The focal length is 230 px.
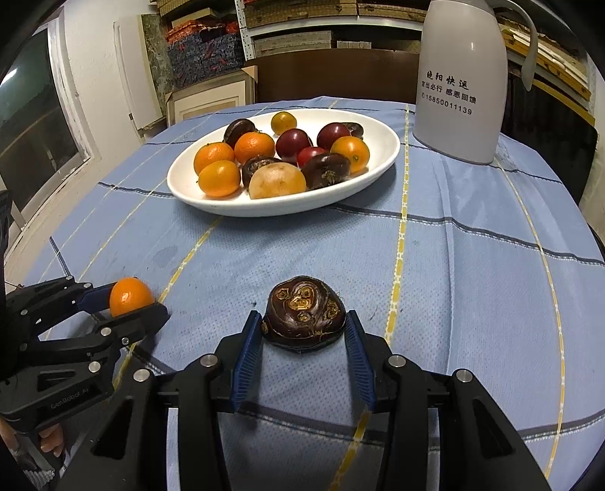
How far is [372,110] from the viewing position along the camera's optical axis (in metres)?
0.394

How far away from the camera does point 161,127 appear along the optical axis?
3.888 feet

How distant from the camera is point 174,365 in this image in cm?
11.6

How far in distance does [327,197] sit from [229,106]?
1.185 m

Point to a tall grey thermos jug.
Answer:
(460, 78)

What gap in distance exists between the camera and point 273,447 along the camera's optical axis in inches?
3.25

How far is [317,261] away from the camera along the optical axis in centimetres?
16.1

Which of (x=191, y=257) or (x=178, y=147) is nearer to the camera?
(x=191, y=257)

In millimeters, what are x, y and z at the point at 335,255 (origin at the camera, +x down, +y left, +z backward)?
(7, -23, -163)

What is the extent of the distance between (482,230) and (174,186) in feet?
0.939

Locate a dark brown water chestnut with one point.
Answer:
[304, 313]

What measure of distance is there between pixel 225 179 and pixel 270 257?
0.086 meters

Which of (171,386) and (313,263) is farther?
(313,263)

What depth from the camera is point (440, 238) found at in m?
0.162

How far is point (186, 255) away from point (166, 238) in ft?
0.135

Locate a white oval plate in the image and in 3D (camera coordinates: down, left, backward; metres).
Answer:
(180,181), at (-0.070, 0.130, -0.220)

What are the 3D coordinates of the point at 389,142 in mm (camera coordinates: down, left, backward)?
(-111, -92, -220)

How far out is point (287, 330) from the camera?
10.7 cm

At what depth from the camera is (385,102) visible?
17.20 inches

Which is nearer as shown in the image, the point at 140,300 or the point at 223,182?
the point at 140,300
